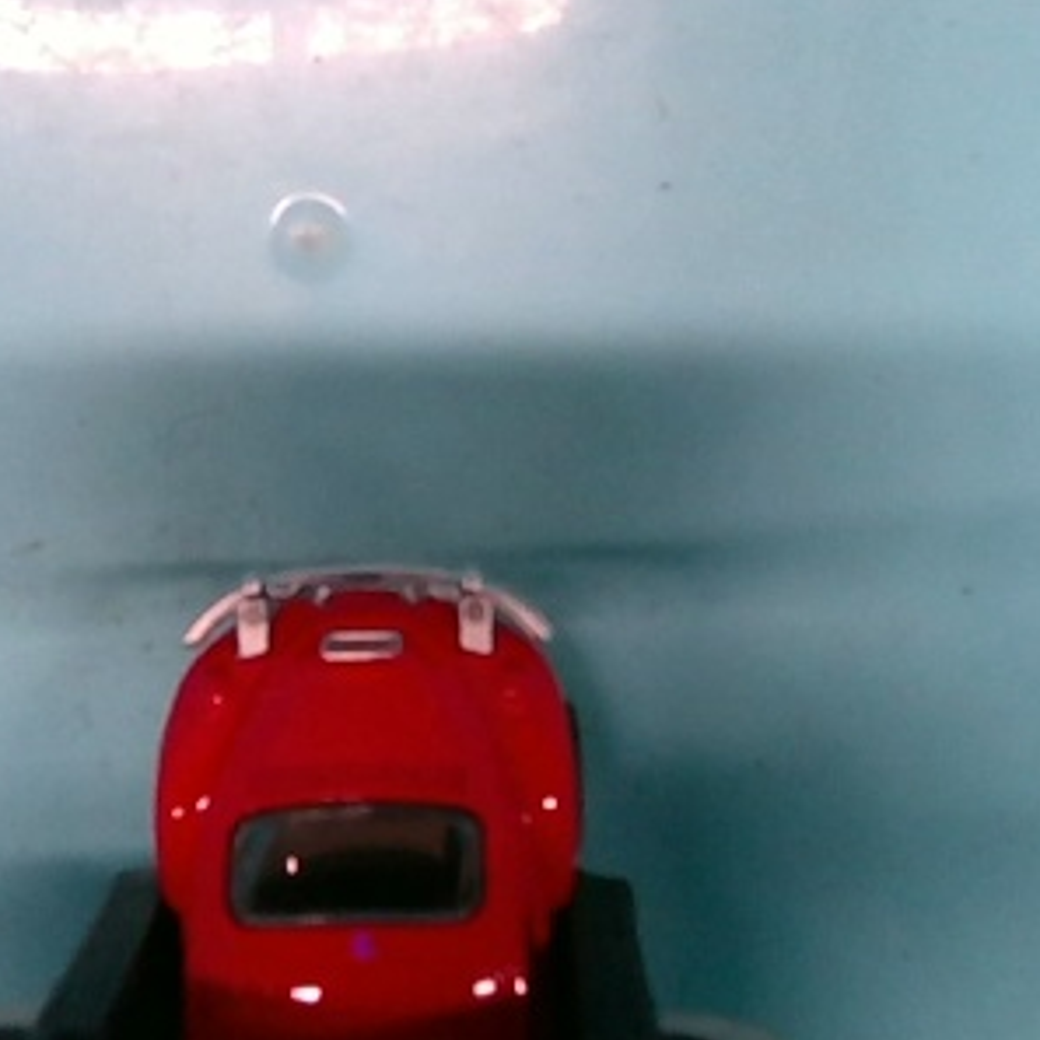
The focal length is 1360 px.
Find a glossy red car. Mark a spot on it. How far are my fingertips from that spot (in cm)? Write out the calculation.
Where the fingertips would meet: at (378, 957), depth: about 16.4 cm
Glossy red car: at (369, 817), depth: about 13.1 cm
Ahead = object depth - fingertip depth = 13.1 - 16.4 = -3.3 cm
Right of the fingertips: about 0.1 cm
Down from the fingertips: about -2.6 cm
Total distance = sqrt(ahead^2 + right^2 + down^2) = sqrt((-3.3)^2 + 0.1^2 + (-2.6)^2) = 4.2 cm
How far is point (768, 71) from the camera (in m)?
0.162
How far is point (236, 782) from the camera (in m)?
0.133
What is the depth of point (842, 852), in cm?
18.3
